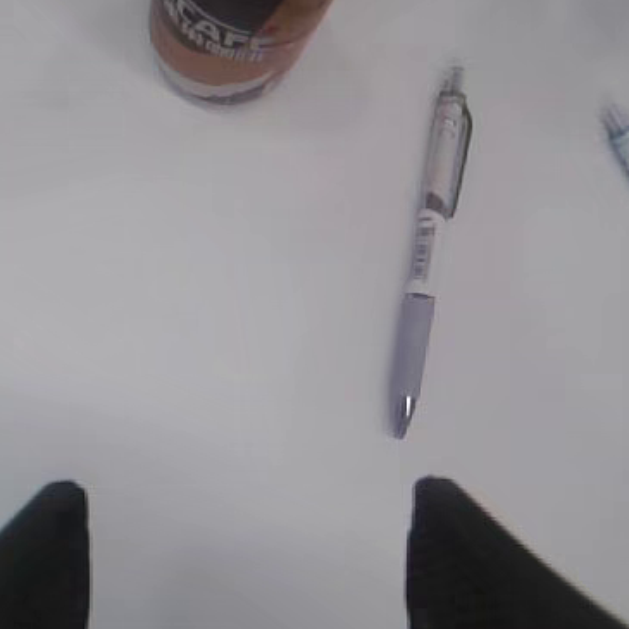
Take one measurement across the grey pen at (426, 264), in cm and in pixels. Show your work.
True span ≈ 14.2 cm
Opposite edges: (395, 434), (462, 69)
Span in pixels = √((462 - 395)² + (434 - 69)²) = 371 px
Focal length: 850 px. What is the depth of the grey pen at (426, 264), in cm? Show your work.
Depth = focal length · true span / span in pixels = 850 · 14.2 / 371 = 32.5 cm
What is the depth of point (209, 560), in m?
0.291
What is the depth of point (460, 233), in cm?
32.2
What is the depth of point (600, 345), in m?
0.329
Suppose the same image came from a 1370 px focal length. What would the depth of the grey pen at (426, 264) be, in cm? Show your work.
Depth = focal length · true span / span in pixels = 1370 · 14.2 / 371 = 52.4 cm
